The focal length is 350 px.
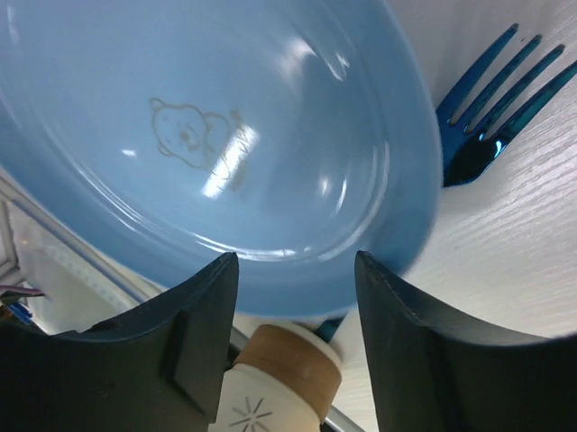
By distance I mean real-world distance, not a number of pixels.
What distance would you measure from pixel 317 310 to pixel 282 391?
0.211 ft

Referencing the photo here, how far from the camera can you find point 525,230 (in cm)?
12.0

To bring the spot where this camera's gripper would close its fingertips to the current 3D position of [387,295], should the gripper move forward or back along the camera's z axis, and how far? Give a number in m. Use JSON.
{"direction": "back", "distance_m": 0.053}

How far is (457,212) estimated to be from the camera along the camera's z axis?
0.420 ft

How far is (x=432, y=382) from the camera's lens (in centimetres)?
6.2

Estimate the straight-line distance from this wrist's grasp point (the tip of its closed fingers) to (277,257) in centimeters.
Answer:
3.2

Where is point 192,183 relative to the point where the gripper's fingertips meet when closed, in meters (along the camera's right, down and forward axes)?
(-0.052, -0.036, 0.029)

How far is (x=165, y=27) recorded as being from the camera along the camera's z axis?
0.13 meters

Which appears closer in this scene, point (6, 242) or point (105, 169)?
point (105, 169)

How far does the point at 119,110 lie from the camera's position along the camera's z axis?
6.47 inches

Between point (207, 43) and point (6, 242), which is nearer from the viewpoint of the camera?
point (207, 43)

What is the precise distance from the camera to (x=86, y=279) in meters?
0.38

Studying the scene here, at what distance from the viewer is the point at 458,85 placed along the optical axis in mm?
102

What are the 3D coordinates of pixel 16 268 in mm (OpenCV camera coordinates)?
(-379, 71, 477)

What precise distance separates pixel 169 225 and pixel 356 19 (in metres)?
0.15

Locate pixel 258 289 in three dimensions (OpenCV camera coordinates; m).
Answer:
(-0.018, 0.038, 0.186)

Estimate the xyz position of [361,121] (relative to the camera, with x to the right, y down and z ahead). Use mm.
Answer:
(23, -32, 117)

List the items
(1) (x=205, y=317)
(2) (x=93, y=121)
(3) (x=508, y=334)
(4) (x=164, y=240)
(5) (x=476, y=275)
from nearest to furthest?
(3) (x=508, y=334) → (1) (x=205, y=317) → (5) (x=476, y=275) → (2) (x=93, y=121) → (4) (x=164, y=240)

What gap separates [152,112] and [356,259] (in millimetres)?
112

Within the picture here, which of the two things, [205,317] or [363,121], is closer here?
[205,317]

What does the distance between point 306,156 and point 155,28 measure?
7.3 cm

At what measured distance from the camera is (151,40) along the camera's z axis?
133 mm

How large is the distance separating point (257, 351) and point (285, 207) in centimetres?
10.9

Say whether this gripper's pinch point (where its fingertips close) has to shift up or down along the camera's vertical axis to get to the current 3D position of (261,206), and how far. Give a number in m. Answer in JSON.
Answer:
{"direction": "up", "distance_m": 0.024}

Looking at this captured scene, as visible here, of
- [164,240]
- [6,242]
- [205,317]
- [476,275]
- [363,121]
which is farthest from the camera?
[6,242]

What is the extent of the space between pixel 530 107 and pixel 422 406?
0.276ft

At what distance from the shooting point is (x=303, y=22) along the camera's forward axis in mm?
105
